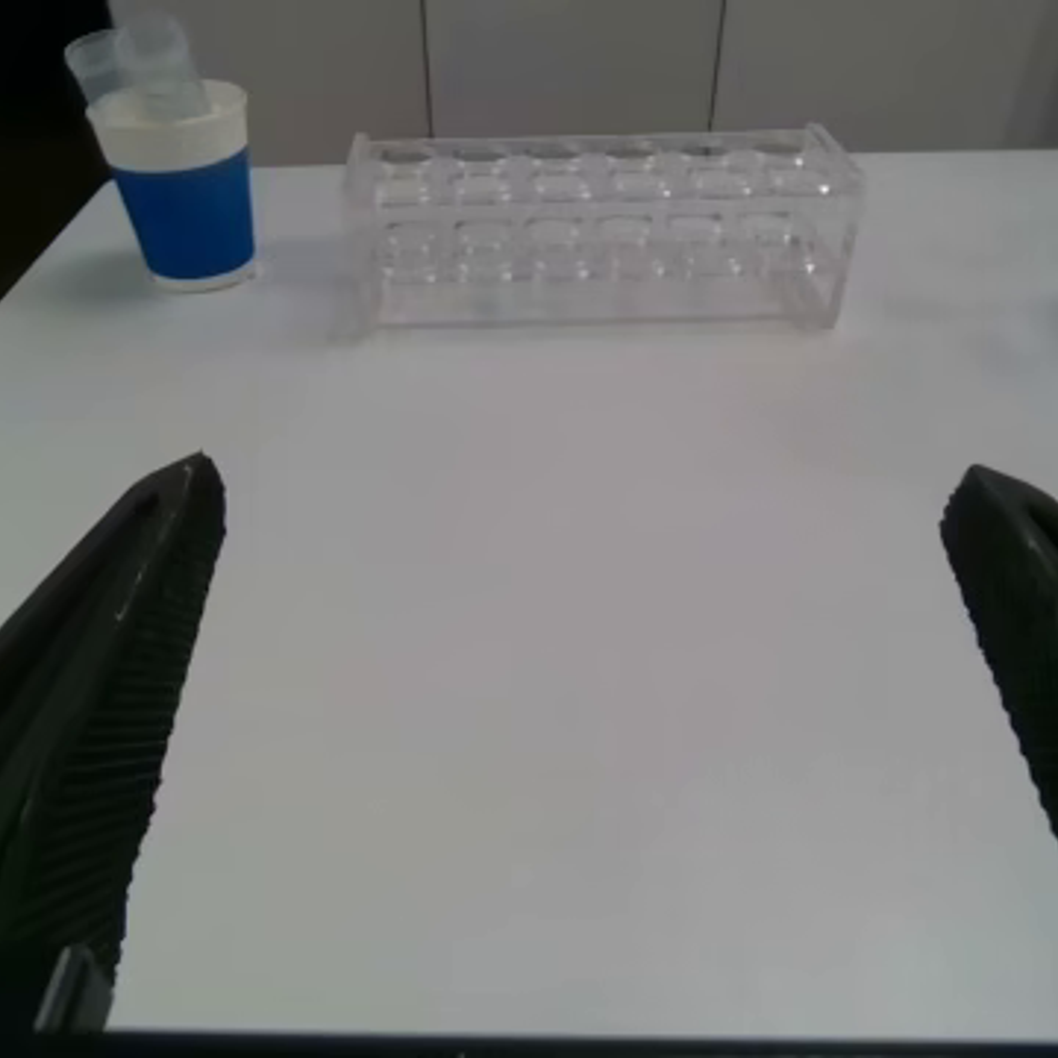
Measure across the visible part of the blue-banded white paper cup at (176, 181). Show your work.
Real size ≈ 8.6 cm
Edges: (169, 121), (190, 290)
Size in pixels = sqrt((190 - 169)^2 + (290 - 121)^2) = 170 px
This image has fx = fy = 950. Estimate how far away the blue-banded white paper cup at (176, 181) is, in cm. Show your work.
Depth = focal length * real size / size in pixels = 950 * 8.6 / 170 = 48.1 cm
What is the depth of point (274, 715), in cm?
28.9
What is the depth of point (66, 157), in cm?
287.1
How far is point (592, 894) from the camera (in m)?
0.24
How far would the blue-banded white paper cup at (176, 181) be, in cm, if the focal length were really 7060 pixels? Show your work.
Depth = focal length * real size / size in pixels = 7060 * 8.6 / 170 = 357.2 cm
